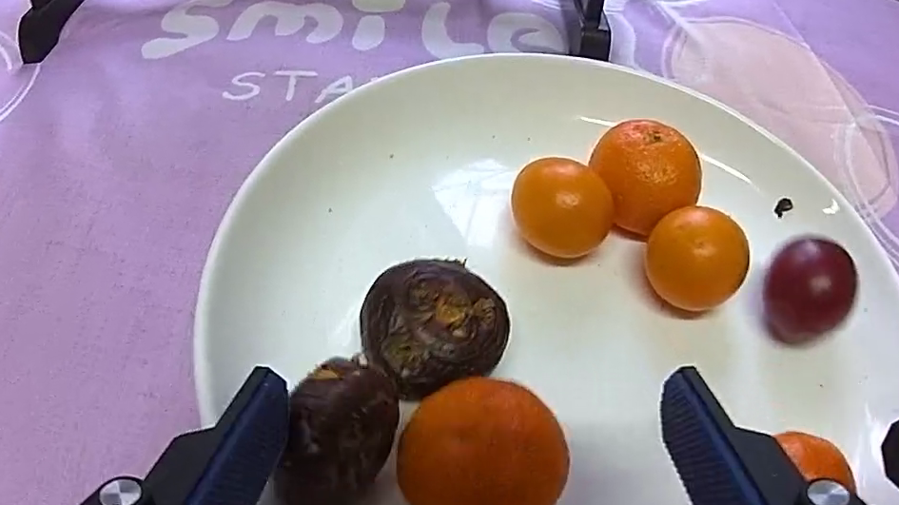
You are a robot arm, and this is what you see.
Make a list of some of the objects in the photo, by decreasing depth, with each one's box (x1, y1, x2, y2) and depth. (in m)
1. dark red grape: [763, 237, 857, 343]; 0.180 m
2. brown water chestnut: [361, 260, 510, 399]; 0.159 m

